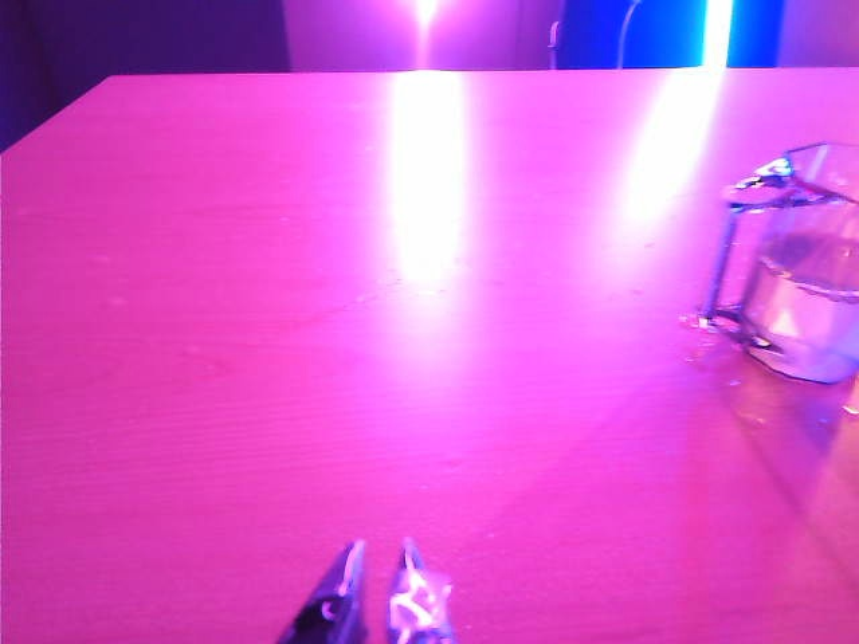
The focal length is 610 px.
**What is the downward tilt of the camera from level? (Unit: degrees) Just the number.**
36

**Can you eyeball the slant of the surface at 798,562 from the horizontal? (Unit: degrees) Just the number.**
0

